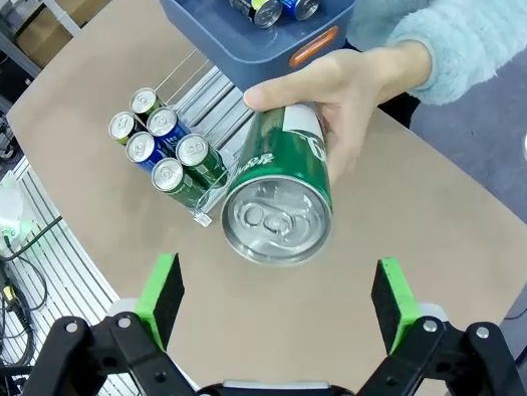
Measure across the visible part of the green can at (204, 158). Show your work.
True size ≈ 4.9 cm
Endpoints: (191, 172), (214, 149)
Size in the image = √((214 - 191)² + (172 - 149)²) = 33 px
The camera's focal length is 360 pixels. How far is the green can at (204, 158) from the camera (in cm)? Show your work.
Depth = focal length · true size / size in the image = 360 · 4.9 / 33 = 53.5 cm
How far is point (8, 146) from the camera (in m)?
1.83
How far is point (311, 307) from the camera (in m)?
0.56
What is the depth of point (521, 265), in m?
0.52
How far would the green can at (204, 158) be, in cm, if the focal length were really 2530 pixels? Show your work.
Depth = focal length · true size / size in the image = 2530 · 4.9 / 33 = 375.7 cm
